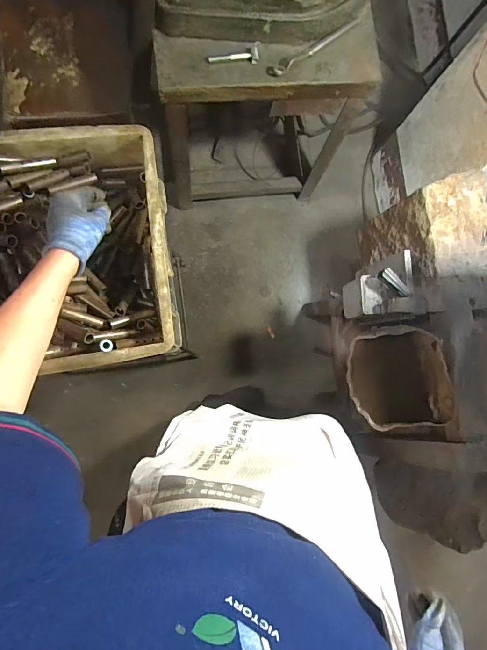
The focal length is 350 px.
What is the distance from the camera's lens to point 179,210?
1.35m

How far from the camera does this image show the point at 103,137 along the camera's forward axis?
1.699ft

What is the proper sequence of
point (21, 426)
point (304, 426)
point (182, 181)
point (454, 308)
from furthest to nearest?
point (182, 181) → point (454, 308) → point (304, 426) → point (21, 426)

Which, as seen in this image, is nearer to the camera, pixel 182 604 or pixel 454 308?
pixel 182 604

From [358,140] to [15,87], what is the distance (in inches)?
48.14

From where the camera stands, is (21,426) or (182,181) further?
(182,181)

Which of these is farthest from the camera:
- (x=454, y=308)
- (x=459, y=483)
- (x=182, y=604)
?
(x=459, y=483)

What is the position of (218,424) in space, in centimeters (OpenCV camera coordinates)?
(-3.9, 15.3, 54.0)

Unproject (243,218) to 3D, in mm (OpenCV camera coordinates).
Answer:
(-1, -414, 1363)

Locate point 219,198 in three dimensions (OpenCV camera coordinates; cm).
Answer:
(-9.0, -47.4, 132.0)

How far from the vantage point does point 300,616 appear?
211 mm

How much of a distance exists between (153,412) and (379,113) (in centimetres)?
148.3

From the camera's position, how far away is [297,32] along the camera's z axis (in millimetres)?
751

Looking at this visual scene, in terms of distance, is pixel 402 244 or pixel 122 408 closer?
pixel 402 244

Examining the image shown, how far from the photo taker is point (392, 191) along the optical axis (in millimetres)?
1311

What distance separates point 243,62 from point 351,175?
86.2cm

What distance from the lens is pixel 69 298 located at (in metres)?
0.54

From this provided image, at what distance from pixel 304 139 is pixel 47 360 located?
3.946ft

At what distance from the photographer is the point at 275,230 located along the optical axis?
137.7 centimetres

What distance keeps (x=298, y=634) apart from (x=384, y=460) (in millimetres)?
866

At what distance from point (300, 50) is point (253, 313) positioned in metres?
0.82

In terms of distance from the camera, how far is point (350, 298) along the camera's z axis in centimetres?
76.5

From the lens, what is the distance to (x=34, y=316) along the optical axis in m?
0.37
